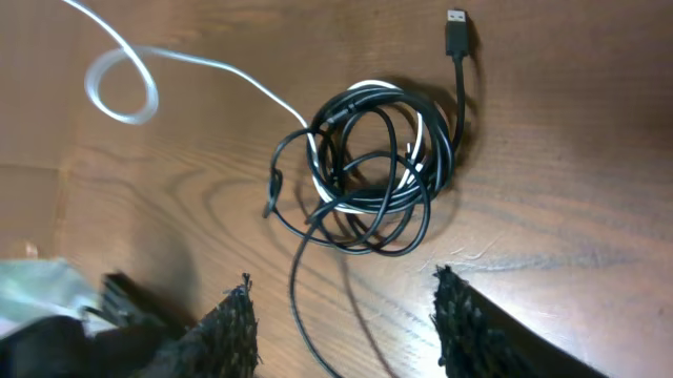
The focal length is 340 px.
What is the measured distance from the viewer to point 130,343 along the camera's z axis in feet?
1.304

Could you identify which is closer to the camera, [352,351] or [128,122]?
[352,351]

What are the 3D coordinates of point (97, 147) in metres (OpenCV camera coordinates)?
(-0.478, -0.081, 0.685)

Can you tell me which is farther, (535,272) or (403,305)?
(403,305)

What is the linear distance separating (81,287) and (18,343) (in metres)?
0.628

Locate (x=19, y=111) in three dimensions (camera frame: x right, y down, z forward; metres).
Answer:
(-0.663, -0.160, 0.714)

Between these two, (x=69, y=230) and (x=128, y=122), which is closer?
(x=128, y=122)

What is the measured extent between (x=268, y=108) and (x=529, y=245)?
274 millimetres

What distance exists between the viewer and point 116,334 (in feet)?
1.333

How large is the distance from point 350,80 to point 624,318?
0.808 feet

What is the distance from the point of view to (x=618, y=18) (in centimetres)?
18.8

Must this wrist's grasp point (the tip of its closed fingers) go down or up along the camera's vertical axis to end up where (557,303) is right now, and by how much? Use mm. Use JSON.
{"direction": "down", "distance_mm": 33}

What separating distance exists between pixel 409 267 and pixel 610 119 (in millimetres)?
152

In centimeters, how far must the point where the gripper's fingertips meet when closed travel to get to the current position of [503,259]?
16.2

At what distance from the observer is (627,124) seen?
18.2 cm

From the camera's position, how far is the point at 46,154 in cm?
76.1

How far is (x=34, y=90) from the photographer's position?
2.382ft

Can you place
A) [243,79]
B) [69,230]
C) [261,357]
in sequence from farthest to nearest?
[69,230] → [243,79] → [261,357]

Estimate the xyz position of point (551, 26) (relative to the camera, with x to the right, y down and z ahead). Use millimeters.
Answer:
(135, -99, 208)

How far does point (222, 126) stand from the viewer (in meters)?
0.416

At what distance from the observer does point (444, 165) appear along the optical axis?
0.744ft

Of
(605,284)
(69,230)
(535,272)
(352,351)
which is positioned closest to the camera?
(605,284)

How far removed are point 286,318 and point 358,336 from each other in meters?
0.082

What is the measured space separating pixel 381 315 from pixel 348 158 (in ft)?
0.429

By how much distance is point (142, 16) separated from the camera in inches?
23.42

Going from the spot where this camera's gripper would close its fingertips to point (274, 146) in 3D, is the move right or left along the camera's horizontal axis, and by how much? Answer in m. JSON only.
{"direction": "left", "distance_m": 0.060}

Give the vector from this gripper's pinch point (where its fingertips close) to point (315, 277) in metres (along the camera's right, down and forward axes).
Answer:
(-0.015, 0.047, 0.213)
